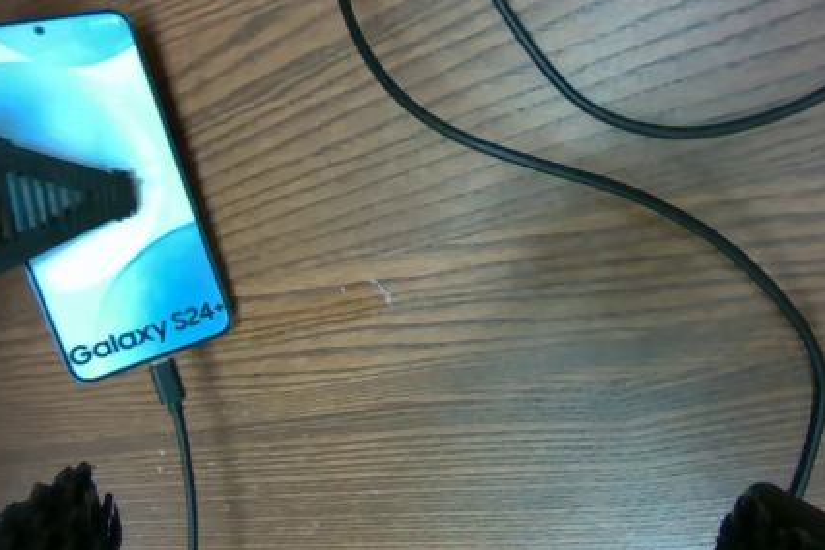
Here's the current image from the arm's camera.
What's the left-right, up-down, front-back correction to get the jaws on the phone?
a: left 17 cm, up 4 cm, forward 22 cm b: right 17 cm, down 4 cm, forward 22 cm c: right 17 cm, up 4 cm, forward 22 cm d: left 17 cm, down 4 cm, forward 22 cm
a
